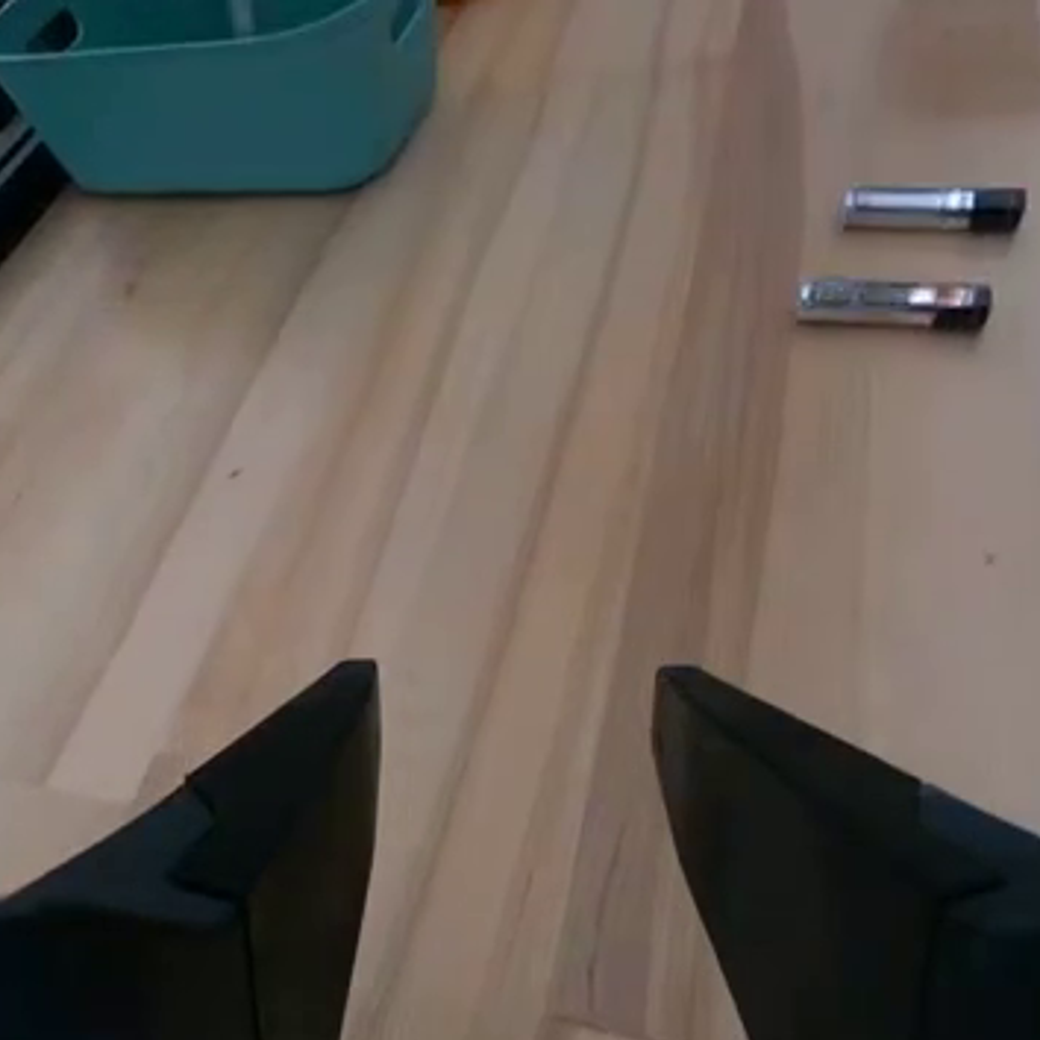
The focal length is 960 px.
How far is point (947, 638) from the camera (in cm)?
18.3
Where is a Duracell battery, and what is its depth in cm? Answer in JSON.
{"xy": [979, 210], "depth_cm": 24.7}
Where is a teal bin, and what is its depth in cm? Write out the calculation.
Location: (180, 92)
Edge pixels: (10, 96), (430, 96)
Apparent size = 430 − 10 = 420 px
Actual size ≈ 14.5 cm
Depth = focal length × actual size / apparent size = 960 × 14.5 / 420 = 33.1 cm
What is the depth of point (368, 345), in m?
0.275
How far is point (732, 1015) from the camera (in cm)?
15.2
